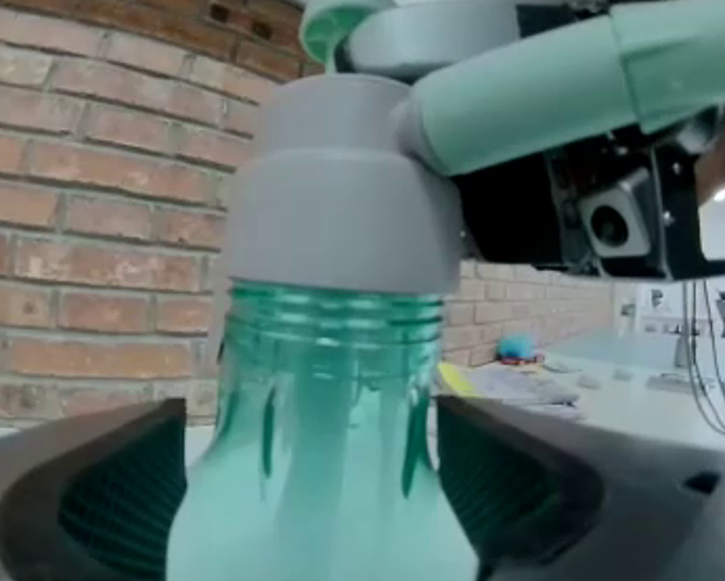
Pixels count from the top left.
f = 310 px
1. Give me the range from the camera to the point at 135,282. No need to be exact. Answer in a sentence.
The picture puts the point at 135,282 at a depth of 336 mm.
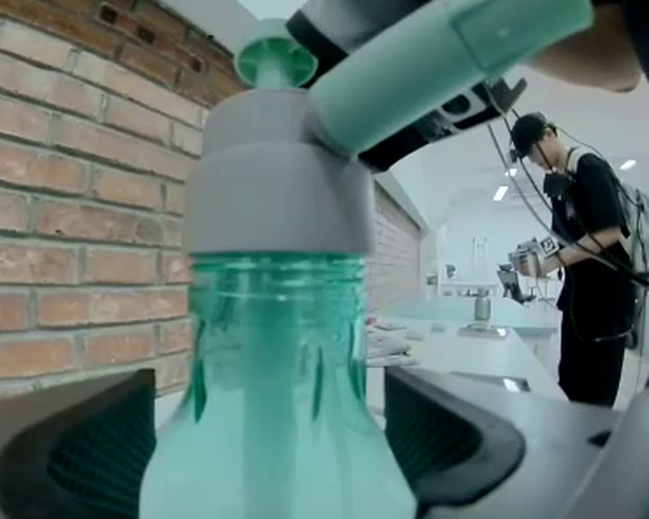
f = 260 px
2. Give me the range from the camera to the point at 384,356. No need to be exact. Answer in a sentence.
The picture puts the point at 384,356 at a depth of 609 mm.
